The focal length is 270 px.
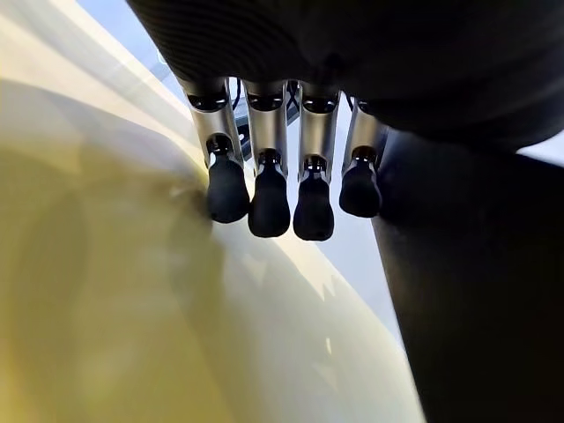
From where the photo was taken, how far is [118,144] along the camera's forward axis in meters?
0.100

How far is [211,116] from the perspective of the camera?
0.101m

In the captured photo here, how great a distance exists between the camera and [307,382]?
118 mm

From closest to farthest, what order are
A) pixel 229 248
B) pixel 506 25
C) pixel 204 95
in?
pixel 506 25 → pixel 204 95 → pixel 229 248

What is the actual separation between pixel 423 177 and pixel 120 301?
8.4cm

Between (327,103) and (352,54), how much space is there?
44mm

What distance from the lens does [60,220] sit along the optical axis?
62 millimetres

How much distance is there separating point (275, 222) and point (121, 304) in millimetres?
56

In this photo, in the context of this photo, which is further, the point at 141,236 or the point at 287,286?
the point at 287,286

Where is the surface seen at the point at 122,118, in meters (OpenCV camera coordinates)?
(-0.068, -0.045, 0.114)

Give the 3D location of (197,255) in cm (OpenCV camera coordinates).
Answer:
(-3.3, 1.0, 10.0)

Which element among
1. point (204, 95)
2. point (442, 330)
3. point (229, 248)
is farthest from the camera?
point (229, 248)

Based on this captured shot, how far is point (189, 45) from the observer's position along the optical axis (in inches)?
2.57

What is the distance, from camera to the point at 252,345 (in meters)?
0.097

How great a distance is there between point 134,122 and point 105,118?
0.019 meters

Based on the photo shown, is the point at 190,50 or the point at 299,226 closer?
the point at 190,50

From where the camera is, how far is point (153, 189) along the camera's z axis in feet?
0.330

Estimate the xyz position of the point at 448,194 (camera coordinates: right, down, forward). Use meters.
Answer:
(0.040, -0.008, 0.070)

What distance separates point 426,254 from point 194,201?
93 millimetres

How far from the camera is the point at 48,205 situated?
0.062 meters

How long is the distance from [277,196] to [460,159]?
6.1cm

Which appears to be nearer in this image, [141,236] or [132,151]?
[141,236]

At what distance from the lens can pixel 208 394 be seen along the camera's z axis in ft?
0.229
